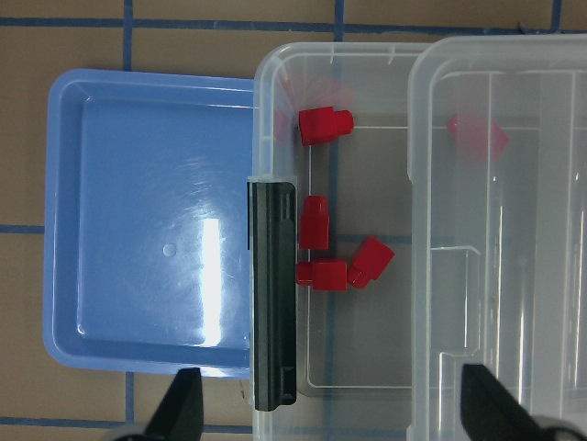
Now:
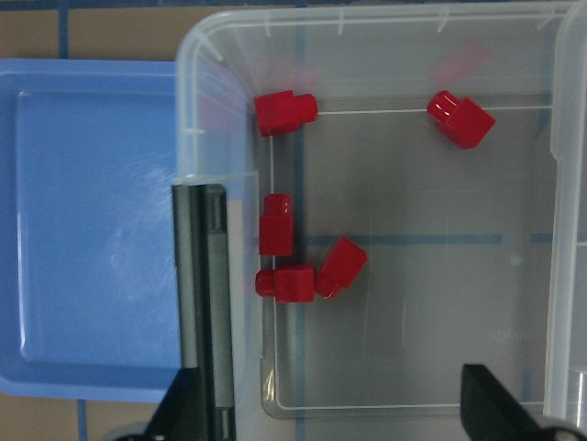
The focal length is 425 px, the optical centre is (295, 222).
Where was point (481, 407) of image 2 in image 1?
on the gripper
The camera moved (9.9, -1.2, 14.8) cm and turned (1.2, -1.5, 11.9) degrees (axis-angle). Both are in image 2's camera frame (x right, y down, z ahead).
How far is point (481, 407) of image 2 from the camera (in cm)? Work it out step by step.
In image 1: it moves with the camera, so can't triangulate
Estimated depth ≈ 12.8 cm
